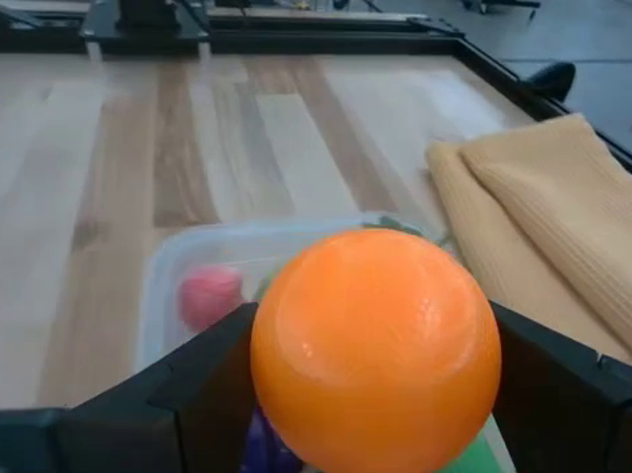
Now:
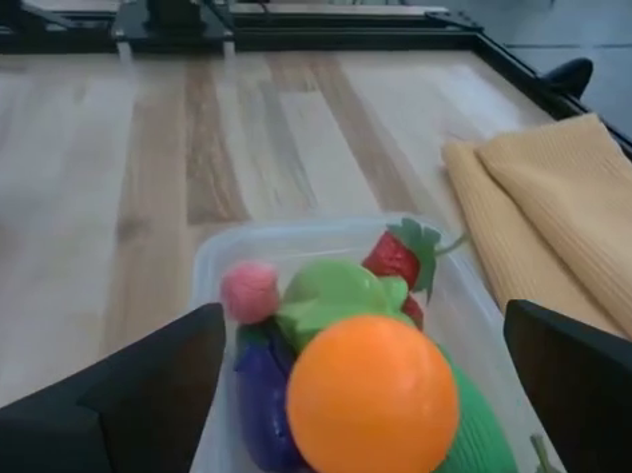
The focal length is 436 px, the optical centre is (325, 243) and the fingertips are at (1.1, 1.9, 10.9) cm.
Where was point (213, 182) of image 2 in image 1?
[181, 184]
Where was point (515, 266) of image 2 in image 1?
[501, 267]
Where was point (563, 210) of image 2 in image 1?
[550, 210]
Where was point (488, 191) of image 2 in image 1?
[472, 192]
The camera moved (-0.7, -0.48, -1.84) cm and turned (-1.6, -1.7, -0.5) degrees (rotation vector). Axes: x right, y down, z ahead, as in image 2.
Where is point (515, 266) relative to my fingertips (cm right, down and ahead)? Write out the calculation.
Match in image 1: (501, 267)
Lens distortion: small
Without the rotation = (501, 267) rotated by (1.6, 1.7, 0.5) degrees = (516, 257)
Parallax in y = 257 - 266 = -9 px, too small to triangulate
Estimated depth ≈ 25.6 cm
Right of the camera = (x - centre x) × depth / focal length = (515 - 325) × 25.6 / 436 = 11.2 cm
Down from the camera = (y - centre y) × depth / focal length = (266 - 243) × 25.6 / 436 = 1.4 cm
From the fingertips = (right, down, depth) - fingertips = (11.2, 1.4, 25.6) - (1.1, 1.9, 10.9) = (10.1, -0.5, 14.7) cm
Between the fingers? no
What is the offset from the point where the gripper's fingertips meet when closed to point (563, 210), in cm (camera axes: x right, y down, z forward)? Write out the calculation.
Match in image 1: (550, 210)
Lens distortion: small
Without the rotation = (550, 210) rotated by (1.6, 1.7, 0.5) degrees = (568, 199)
Parallax in y = 199 - 210 = -11 px
Pixels from centre = 199 - 243 = -44 px
Depth = (focal length × move down - pixels from centre × move ahead) / parallax = (436 × (-0.48) - (-44) × (-1.84)) / (-11) = (-209.28 - 80.96) / (-11) = -290.24 / (-11) = 26.4 cm
Right of the camera = (x - centre x) × depth / focal length = (563 - 325) × 26.4 / 436 = 14.4 cm
Down from the camera = (y - centre y) × depth / focal length = (210 - 243) × 26.4 / 436 = -2.0 cm
From the fingertips = (right, down, depth) - fingertips = (14.4, -2.0, 26.4) - (1.1, 1.9, 10.9) = (13.3, -3.9, 15.5) cm
Between the fingers? no
